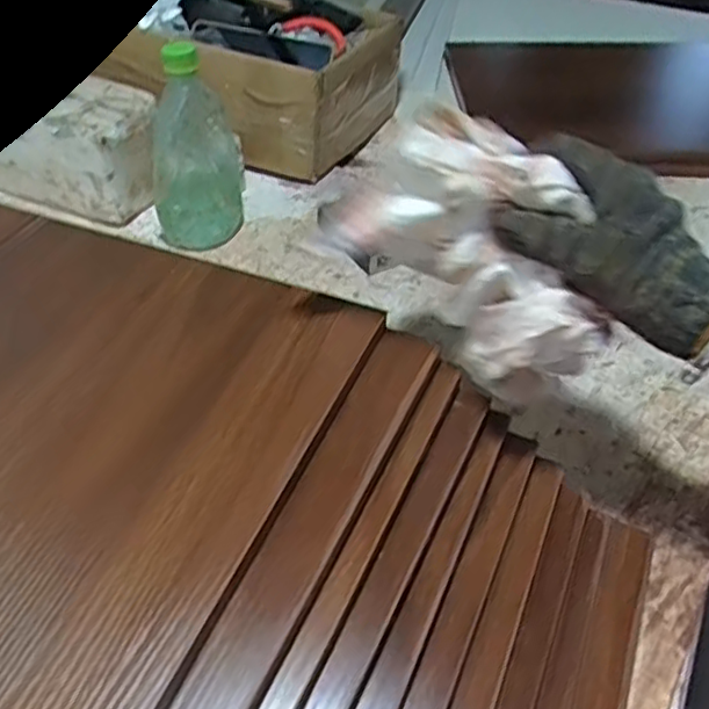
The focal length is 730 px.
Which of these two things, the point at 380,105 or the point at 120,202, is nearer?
the point at 120,202

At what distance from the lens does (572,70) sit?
98.1cm

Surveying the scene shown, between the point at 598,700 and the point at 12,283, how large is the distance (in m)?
0.436

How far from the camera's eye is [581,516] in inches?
18.74

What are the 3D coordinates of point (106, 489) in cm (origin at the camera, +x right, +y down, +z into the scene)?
(-12.4, 6.7, 36.2)

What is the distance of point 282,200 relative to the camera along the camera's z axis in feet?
2.684

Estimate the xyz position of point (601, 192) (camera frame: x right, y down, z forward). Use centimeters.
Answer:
(13.1, -8.6, 38.5)

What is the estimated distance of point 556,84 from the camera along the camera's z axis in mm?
1046

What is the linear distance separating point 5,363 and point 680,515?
18.03 inches

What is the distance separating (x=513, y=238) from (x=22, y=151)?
56.6 cm

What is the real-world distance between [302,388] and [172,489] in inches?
3.67

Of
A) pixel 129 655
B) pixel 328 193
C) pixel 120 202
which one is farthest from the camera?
pixel 328 193

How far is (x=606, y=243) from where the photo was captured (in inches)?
14.72

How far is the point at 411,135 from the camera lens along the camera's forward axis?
1.411 feet

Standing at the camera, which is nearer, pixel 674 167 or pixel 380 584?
pixel 380 584

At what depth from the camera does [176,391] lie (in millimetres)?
408

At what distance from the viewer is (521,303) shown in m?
0.403

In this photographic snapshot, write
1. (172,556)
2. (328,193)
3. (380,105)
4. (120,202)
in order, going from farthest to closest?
(380,105) > (328,193) > (120,202) > (172,556)

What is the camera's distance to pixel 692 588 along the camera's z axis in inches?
18.87

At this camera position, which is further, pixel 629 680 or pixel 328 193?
pixel 328 193

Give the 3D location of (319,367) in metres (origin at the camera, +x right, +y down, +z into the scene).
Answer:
(-0.020, 0.007, 0.425)

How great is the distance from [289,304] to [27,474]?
183 millimetres

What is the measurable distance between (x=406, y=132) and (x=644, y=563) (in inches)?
12.71
